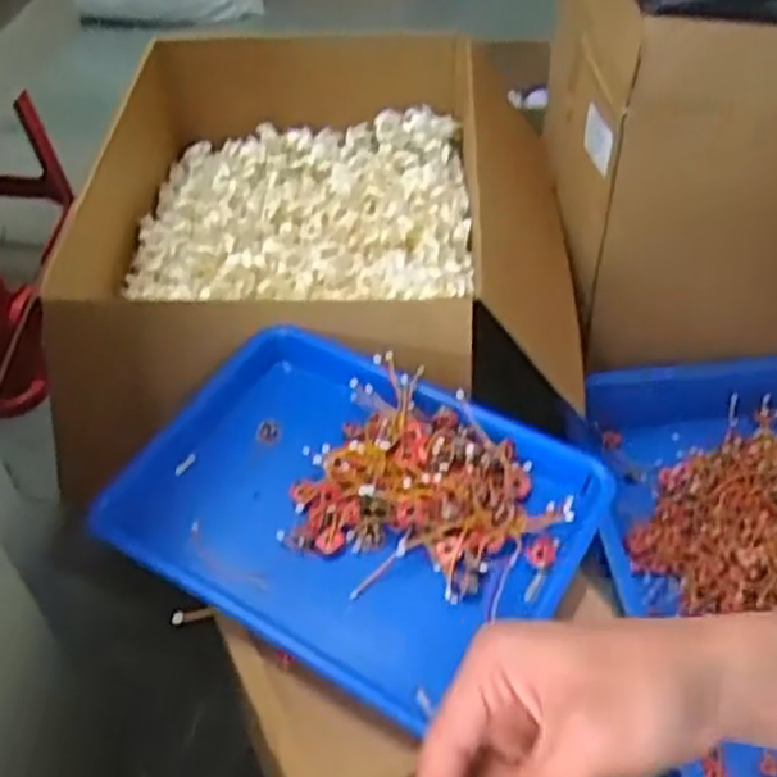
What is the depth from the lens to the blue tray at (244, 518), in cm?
70.2
